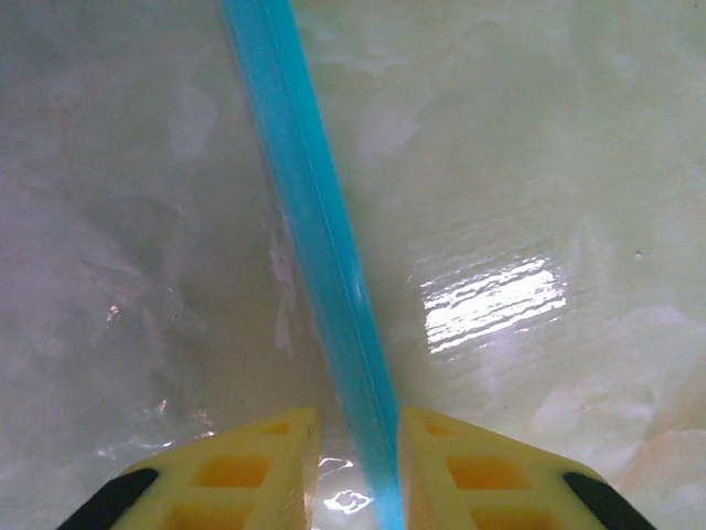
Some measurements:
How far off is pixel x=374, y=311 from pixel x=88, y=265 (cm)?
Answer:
6.0 centimeters
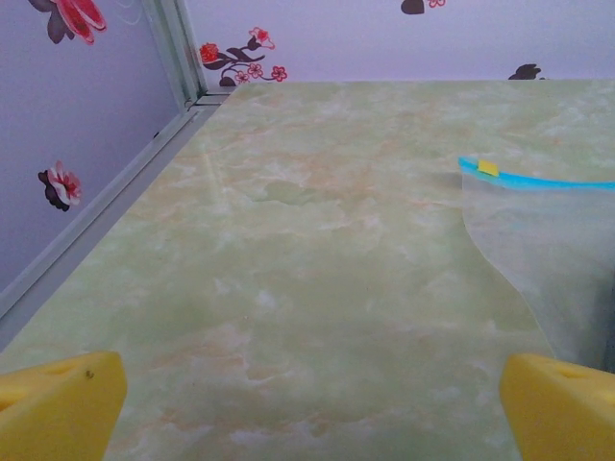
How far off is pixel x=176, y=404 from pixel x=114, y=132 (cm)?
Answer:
32.5 centimeters
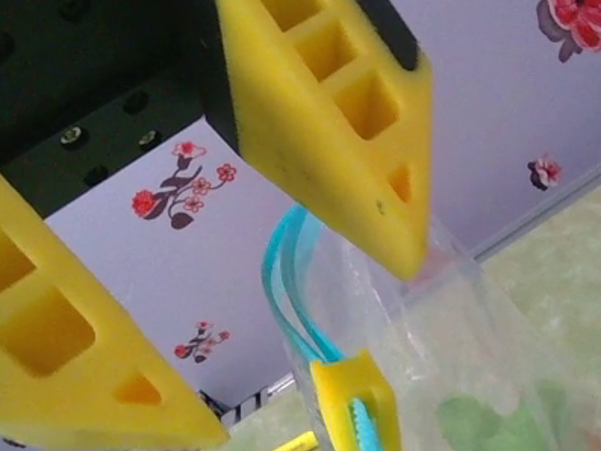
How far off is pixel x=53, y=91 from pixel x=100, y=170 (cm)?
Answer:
2.5 centimeters
